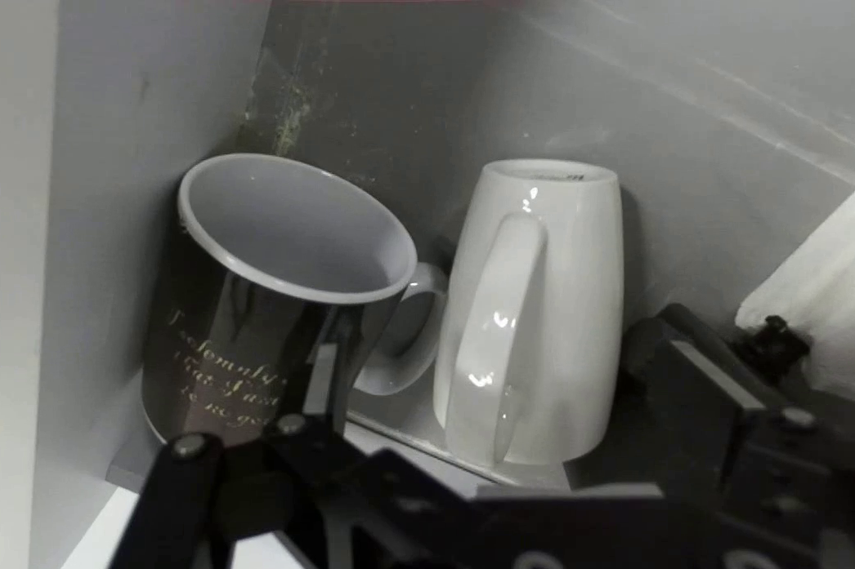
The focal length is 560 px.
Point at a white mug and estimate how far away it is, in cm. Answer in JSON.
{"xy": [557, 310], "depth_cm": 18.6}
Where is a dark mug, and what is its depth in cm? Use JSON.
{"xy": [221, 359], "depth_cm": 18.8}
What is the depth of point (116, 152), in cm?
14.4
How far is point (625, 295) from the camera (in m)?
0.244
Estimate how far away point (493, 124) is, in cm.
21.6
